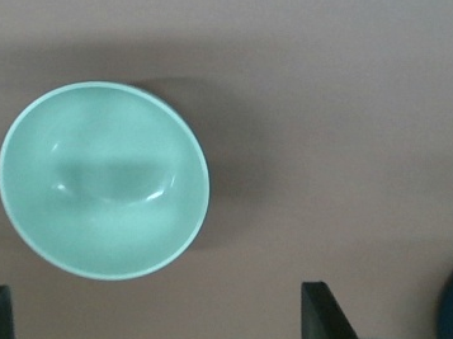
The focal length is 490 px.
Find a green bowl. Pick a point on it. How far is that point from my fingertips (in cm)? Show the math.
Where the fingertips would meet: pixel (158, 290), depth ≈ 16.4 cm
Green bowl: pixel (104, 182), depth ≈ 36.4 cm
Forward = object depth - fingertip depth = 36.4 - 16.4 = 20.0 cm
Right of the fingertips ≈ -5.3 cm
Down from the fingertips ≈ -0.7 cm
Distance = √(forward² + right² + down²) = √(20.0² + (-5.3)² + (-0.7)²) = 20.7 cm
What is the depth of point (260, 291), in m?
0.381
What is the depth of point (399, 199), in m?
0.351
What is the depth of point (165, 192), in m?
0.357
